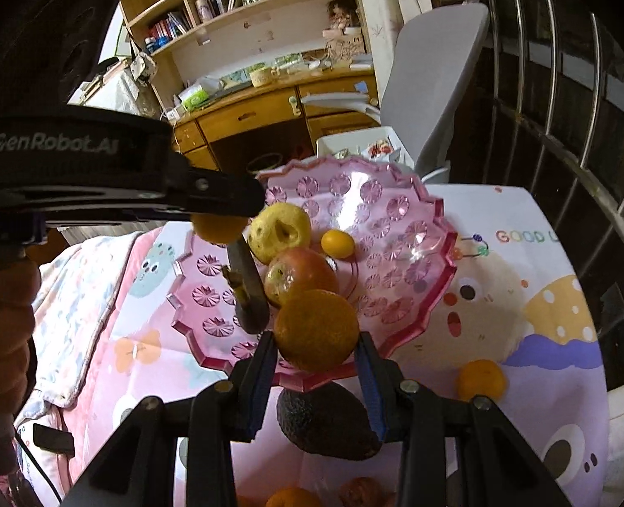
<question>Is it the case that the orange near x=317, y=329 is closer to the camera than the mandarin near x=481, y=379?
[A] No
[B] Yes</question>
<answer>[B] Yes</answer>
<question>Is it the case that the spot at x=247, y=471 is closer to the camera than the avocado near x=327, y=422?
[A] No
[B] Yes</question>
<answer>[A] No</answer>
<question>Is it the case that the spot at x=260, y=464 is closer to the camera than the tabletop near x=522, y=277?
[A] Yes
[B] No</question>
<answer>[A] Yes</answer>
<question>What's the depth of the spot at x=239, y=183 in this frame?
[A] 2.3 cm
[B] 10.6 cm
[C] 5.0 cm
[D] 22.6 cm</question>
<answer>[B] 10.6 cm</answer>
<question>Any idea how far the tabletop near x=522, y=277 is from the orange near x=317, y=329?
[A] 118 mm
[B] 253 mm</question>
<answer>[B] 253 mm</answer>
